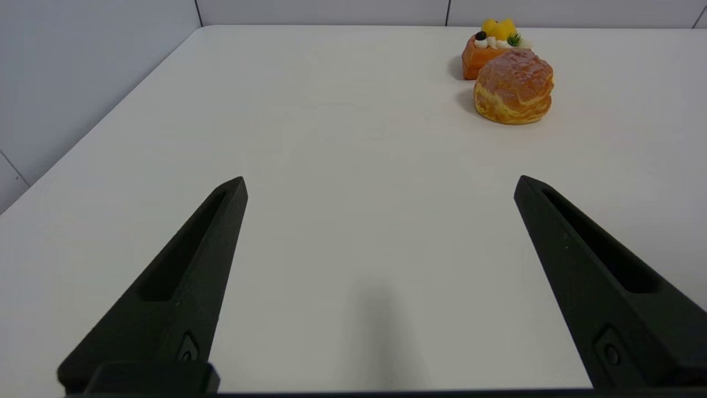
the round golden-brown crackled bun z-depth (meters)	0.328
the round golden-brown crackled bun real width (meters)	0.068
